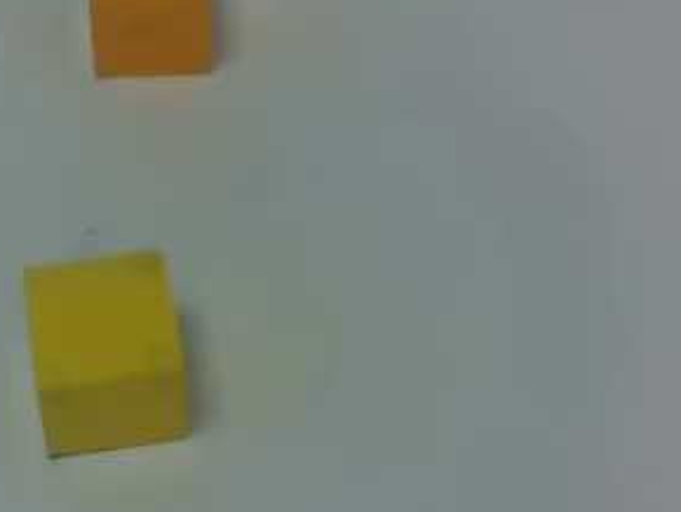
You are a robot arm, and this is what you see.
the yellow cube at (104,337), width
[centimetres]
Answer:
The yellow cube at (104,337): about 4.0 cm.
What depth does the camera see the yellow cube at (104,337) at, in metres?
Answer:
It's roughly 0.385 m from the lens.
